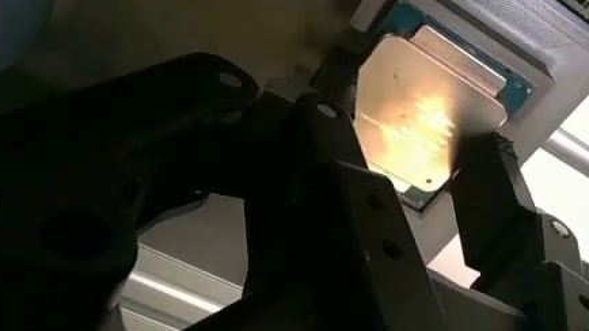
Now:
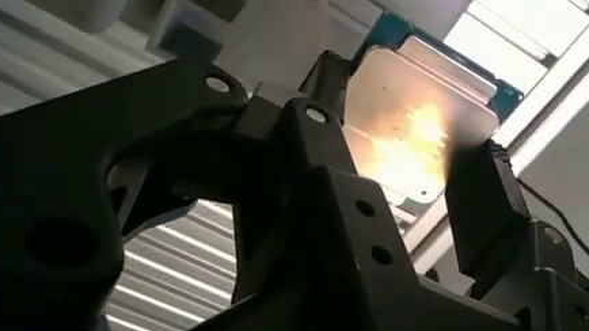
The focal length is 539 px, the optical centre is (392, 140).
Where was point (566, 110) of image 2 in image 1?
out of view
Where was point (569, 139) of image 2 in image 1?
out of view
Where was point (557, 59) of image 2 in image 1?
out of view
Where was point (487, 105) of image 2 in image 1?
moved
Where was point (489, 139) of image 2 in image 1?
moved
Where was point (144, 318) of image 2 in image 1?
out of view
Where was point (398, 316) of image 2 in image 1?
on the gripper
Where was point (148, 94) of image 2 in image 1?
on the gripper
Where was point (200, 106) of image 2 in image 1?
on the gripper
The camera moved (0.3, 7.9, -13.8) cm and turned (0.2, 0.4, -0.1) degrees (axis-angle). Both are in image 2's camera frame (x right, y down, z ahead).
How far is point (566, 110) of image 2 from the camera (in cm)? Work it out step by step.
In image 1: out of view, so can't triangulate
Depth by eye: about 35.4 cm
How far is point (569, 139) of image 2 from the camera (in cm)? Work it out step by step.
In image 1: out of view, so can't triangulate
Depth by eye: about 133.7 cm
